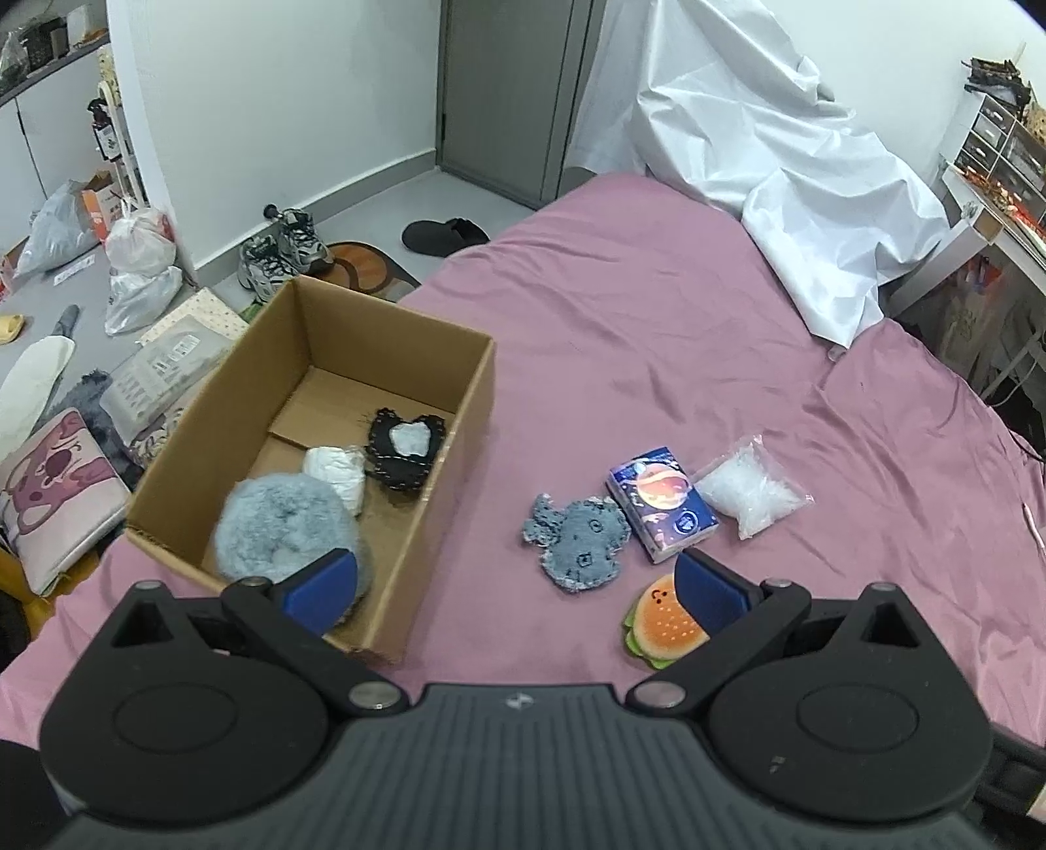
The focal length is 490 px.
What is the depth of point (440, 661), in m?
0.27
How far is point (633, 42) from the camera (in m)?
0.55
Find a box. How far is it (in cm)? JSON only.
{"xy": [652, 488], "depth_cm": 32.5}
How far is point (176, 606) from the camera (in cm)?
7.1
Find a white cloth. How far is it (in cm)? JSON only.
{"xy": [703, 95], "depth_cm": 57.3}
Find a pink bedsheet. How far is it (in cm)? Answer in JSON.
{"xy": [641, 323], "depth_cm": 44.3}
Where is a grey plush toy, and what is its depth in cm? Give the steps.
Location: (582, 535)
Edge pixels: (525, 541), (621, 546)
Apparent span = √((621 - 525)² + (546 - 541)²) = 96 px
Real span ≈ 6.3 cm
Distance from the camera = focal length × real span / apparent span = 490 × 6.3 / 96 = 32.2 cm
